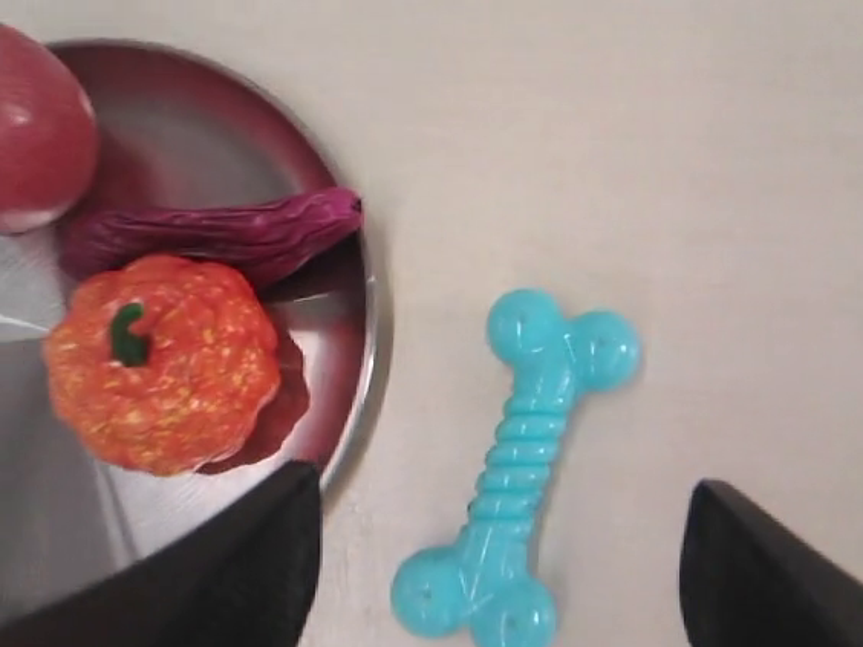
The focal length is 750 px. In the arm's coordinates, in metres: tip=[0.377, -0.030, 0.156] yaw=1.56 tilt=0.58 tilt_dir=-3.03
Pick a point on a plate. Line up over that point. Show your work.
Plate: pixel (195, 136)
Where the gripper would land: (517, 524)
Offset right in the picture ≈ -0.139 m
Offset up in the picture ≈ 0.157 m
Picture right, in the arm's axes = (cos(yaw), sin(yaw)) = (cos(1.56), sin(1.56)) = (0.011, 1.000)
Picture up, in the arm's axes = (-sin(yaw), cos(yaw)) = (-1.000, 0.011)
Move = offset right · picture right + offset up · picture up = -0.139 · (0.011, 1.000) + 0.157 · (-1.000, 0.011) = (-0.159, -0.137) m
Goal = tip + move = (0.377, -0.030) + (-0.159, -0.137) = (0.218, -0.167) m
Length of the move = √((-0.159)² + (-0.137)²) = 0.210 m
Already lined up (within 0.02 m)? 0.210 ≥ 0.02, so no
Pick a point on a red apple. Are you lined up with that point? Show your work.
Red apple: pixel (49, 136)
Where the gripper would land: (517, 524)
Offset right in the picture ≈ -0.170 m
Offset up in the picture ≈ 0.134 m
Picture right, in the arm's axes = (cos(yaw), sin(yaw)) = (cos(1.56), sin(1.56)) = (0.011, 1.000)
Picture up, in the arm's axes = (-sin(yaw), cos(yaw)) = (-1.000, 0.011)
Move = offset right · picture right + offset up · picture up = -0.170 · (0.011, 1.000) + 0.134 · (-1.000, 0.011) = (-0.136, -0.169) m
Goal = tip + move = (0.377, -0.030) + (-0.136, -0.169) = (0.241, -0.199) m
Length of the move = √((-0.136)² + (-0.169)²) = 0.217 m
Lined up (within 0.02 m)? 0.217 ≥ 0.02, so no
